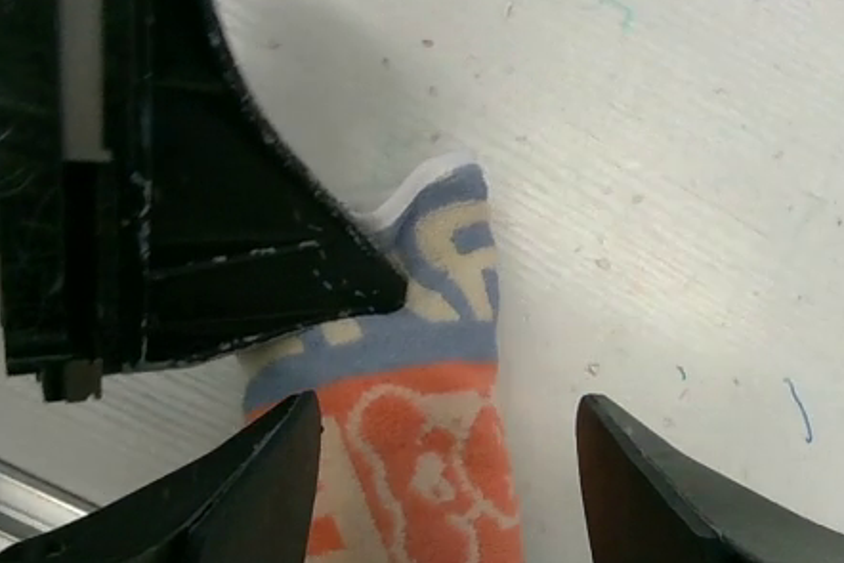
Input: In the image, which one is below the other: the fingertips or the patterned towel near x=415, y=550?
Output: the patterned towel near x=415, y=550
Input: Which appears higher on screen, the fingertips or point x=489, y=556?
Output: the fingertips
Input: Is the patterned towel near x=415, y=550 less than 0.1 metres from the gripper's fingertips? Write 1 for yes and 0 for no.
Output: 1
